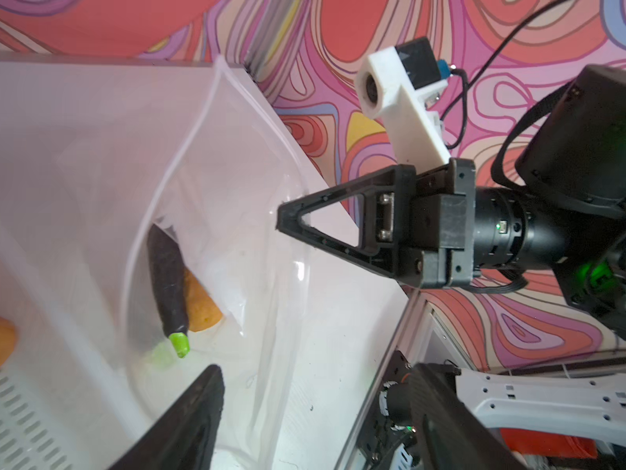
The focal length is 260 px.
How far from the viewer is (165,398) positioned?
308 mm

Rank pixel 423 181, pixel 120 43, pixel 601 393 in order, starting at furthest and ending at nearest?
pixel 120 43, pixel 601 393, pixel 423 181

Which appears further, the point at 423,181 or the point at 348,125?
the point at 348,125

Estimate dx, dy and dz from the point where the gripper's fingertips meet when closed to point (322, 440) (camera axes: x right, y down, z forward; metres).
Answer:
(0.014, 0.235, 0.299)

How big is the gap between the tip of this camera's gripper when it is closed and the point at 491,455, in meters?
0.054

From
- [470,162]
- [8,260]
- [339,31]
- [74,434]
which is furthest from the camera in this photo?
[339,31]

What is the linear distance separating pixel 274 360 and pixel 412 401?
34.8 centimetres

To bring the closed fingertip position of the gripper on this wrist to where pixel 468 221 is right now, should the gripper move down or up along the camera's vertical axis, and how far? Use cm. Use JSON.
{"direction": "up", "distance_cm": 5.6}

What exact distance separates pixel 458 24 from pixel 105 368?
71.0 centimetres

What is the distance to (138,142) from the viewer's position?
424mm

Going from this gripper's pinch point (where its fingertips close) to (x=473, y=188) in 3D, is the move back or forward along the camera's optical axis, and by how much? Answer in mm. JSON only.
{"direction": "forward", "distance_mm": 43}

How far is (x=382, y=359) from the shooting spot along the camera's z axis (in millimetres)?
532

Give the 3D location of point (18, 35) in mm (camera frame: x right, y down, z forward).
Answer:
(-426, -271, 381)

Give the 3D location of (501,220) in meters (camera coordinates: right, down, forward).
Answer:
(0.121, -0.009, 0.166)

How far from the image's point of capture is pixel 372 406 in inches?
18.18

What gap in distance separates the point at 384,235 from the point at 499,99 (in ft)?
1.583

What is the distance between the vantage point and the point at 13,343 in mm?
234

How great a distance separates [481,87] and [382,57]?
43.8cm

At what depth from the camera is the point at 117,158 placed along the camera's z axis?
1.293 ft

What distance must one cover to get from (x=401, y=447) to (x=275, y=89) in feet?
2.692

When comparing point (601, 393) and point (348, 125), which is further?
point (348, 125)

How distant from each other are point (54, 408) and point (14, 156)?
278 mm

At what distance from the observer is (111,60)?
466 mm

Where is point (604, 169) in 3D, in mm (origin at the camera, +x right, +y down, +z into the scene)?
(155, -33, 136)

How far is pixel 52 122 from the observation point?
36.4 centimetres

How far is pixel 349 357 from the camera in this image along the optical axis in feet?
1.598

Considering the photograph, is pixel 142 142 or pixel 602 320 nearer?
pixel 602 320
